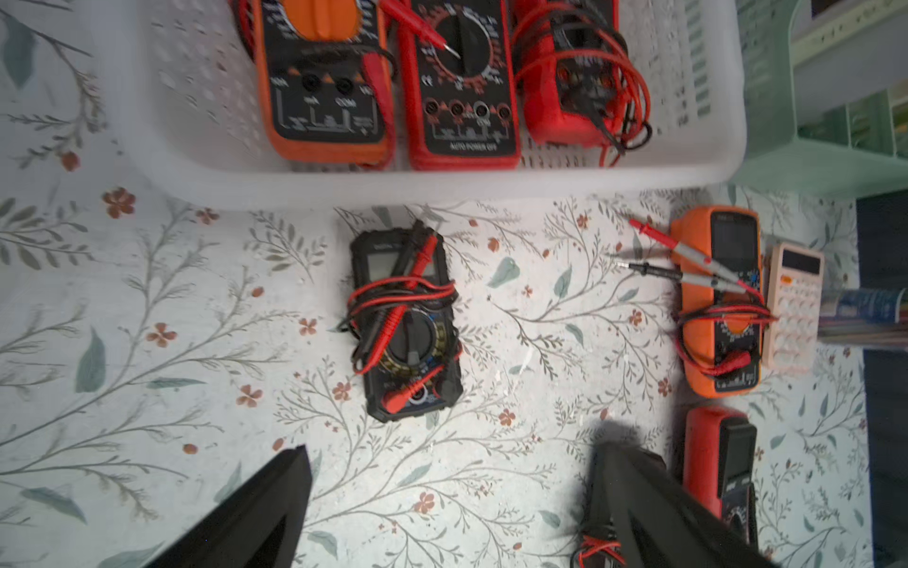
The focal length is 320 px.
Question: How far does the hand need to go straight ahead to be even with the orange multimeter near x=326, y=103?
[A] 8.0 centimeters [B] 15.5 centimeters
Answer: [B] 15.5 centimeters

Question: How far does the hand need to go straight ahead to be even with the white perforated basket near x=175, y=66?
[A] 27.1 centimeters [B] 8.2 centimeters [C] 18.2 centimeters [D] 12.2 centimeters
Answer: [C] 18.2 centimeters

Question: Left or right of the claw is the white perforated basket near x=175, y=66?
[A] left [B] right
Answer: [A] left

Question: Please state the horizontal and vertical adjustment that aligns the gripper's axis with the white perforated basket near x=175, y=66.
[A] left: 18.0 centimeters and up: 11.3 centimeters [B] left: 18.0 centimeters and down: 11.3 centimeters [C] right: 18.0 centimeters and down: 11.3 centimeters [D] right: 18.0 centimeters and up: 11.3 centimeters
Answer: [A] left: 18.0 centimeters and up: 11.3 centimeters

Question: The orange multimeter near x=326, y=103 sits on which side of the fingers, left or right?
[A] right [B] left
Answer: [B] left

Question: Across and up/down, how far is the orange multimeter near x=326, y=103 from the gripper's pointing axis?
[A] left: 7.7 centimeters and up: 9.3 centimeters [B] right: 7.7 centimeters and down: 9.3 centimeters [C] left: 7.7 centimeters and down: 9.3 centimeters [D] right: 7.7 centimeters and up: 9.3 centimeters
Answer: [A] left: 7.7 centimeters and up: 9.3 centimeters

